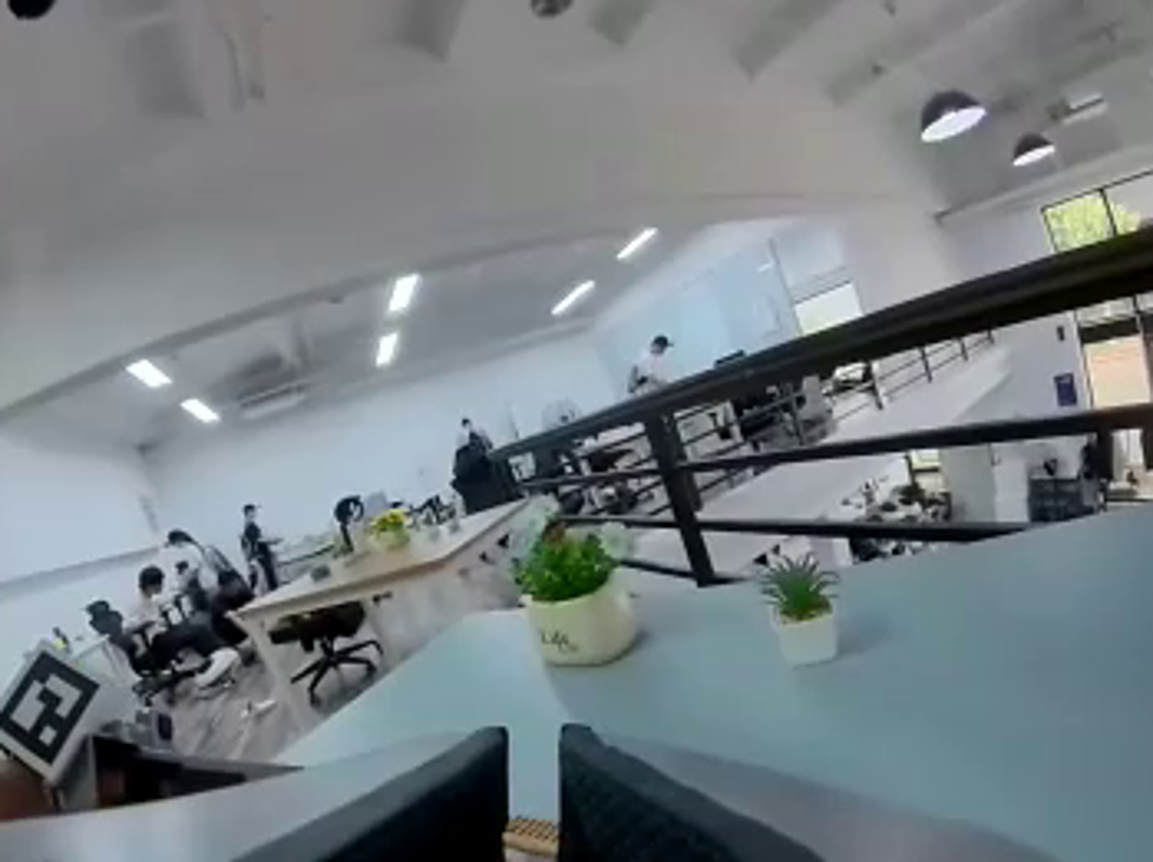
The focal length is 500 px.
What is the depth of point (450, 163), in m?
2.613
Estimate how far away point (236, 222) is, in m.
2.181
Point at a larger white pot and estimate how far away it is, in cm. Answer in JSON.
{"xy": [583, 632], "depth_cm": 51.7}
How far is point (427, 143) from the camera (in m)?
2.561
